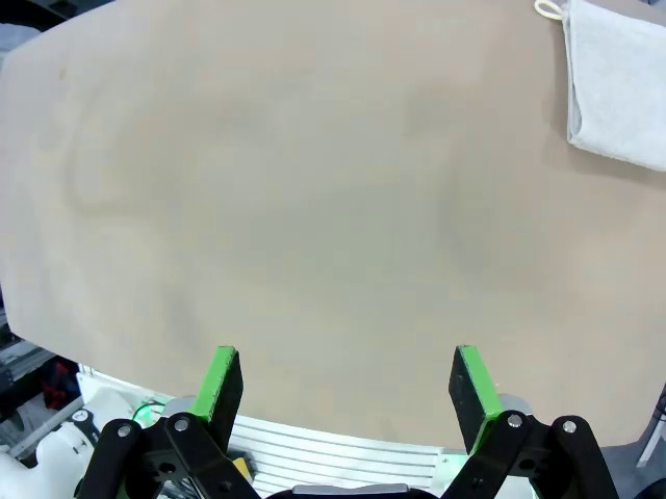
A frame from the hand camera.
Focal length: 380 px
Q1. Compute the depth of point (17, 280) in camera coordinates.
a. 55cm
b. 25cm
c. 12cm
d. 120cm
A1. a.

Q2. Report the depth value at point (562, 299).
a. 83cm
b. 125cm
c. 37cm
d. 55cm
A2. c.

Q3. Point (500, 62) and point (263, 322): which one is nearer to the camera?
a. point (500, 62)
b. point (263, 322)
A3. a.

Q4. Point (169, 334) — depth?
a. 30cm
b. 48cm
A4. b.

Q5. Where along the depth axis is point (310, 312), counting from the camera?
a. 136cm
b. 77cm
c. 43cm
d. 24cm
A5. c.

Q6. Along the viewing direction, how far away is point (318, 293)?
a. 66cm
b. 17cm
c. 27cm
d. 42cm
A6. d.

